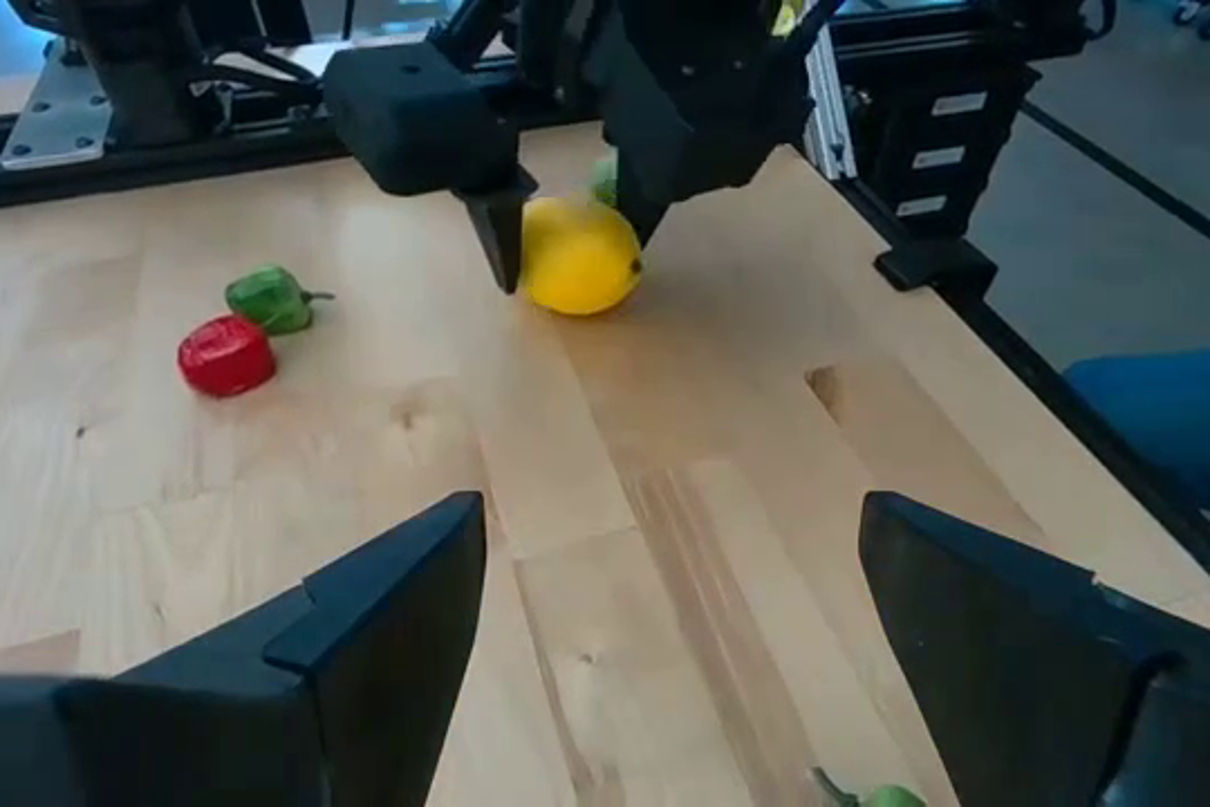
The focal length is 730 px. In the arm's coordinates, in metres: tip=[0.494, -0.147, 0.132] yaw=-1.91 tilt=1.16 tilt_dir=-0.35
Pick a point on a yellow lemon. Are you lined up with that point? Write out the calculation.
Yellow lemon: at (583, 245)
Where the gripper would land if lowered vertically: below the image
Offset right in the image ≈ -0.021 m
Offset up in the image ≈ 0.209 m
Image right, in the arm's axes = (cos(yaw), sin(yaw)) = (cos(-1.91), sin(-1.91)) = (-0.333, -0.943)
Image up, in the arm's axes = (-sin(yaw), cos(yaw)) = (0.943, -0.333)
Move = offset right × image right + offset up × image up = -0.021 × (-0.333, -0.943) + 0.209 × (0.943, -0.333) = (0.204, -0.050) m
Target = tip + move = (0.494, -0.147) + (0.204, -0.050) = (0.698, -0.197) m
Distance to move = √(0.204² + (-0.050)²) = 0.210 m
Lined up (within 0.02 m)? 0.210 ≥ 0.02, so no
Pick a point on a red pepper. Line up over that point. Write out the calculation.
Red pepper: at (225, 355)
Where the gripper would land if lowered vertically: below the image
Offset right in the image ≈ -0.167 m
Offset up in the image ≈ 0.165 m
Image right, in the arm's axes = (cos(yaw), sin(yaw)) = (cos(-1.91), sin(-1.91)) = (-0.333, -0.943)
Image up, in the arm's axes = (-sin(yaw), cos(yaw)) = (0.943, -0.333)
Move = offset right × image right + offset up × image up = -0.167 × (-0.333, -0.943) + 0.165 × (0.943, -0.333) = (0.211, 0.103) m
Target = tip + move = (0.494, -0.147) + (0.211, 0.103) = (0.705, -0.044) m
Distance to move = √(0.211² + 0.103²) = 0.235 m
Lined up before the move (within 0.02 m)? 0.235 ≥ 0.02, so no
